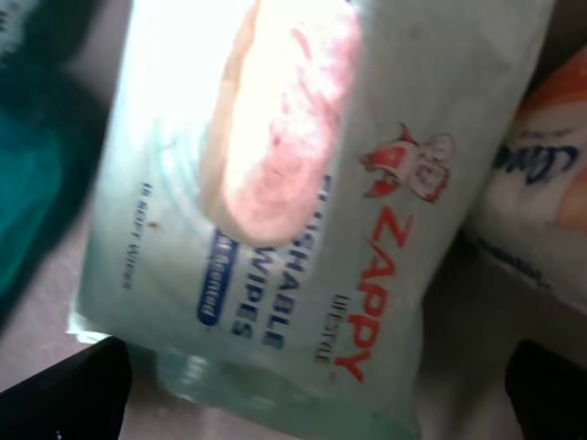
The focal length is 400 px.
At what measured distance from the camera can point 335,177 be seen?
0.063 m

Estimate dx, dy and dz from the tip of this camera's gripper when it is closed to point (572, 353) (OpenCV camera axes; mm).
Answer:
(76, 4, 13)

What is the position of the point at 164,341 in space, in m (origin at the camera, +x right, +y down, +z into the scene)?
(-0.024, 0.023, 0.076)

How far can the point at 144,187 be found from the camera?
7.0 cm

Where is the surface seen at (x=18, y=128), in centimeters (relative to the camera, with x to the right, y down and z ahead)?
(-4.9, -1.6, 7.3)

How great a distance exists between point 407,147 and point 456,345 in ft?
0.227

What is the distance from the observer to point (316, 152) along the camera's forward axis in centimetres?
6.3

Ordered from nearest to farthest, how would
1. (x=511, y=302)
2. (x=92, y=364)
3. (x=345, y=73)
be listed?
(x=345, y=73)
(x=92, y=364)
(x=511, y=302)

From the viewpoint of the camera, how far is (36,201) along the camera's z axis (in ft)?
0.263

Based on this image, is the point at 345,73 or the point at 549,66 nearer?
the point at 345,73

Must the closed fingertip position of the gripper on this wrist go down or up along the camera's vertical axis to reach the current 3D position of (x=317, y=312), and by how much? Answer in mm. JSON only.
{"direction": "up", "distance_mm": 18}

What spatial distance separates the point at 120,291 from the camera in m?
0.075

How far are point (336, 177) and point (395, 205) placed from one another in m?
0.011

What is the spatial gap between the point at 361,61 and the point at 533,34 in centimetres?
2.9

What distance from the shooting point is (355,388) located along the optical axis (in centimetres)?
7.5

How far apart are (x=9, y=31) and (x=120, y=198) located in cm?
3.7

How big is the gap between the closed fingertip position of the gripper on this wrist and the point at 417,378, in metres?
0.035

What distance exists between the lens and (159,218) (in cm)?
7.0

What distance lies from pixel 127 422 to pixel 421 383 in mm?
82

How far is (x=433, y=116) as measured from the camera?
6.3 cm

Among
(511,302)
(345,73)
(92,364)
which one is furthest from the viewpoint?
(511,302)

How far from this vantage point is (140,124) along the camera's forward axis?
70 mm

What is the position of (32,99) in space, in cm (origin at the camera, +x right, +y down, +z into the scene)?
(-5.0, -2.3, 7.8)

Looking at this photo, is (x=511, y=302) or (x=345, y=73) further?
(x=511, y=302)

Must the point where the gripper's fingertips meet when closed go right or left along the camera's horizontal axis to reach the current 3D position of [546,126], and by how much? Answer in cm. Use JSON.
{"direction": "right", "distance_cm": 4.0}

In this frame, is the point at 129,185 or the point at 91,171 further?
the point at 91,171
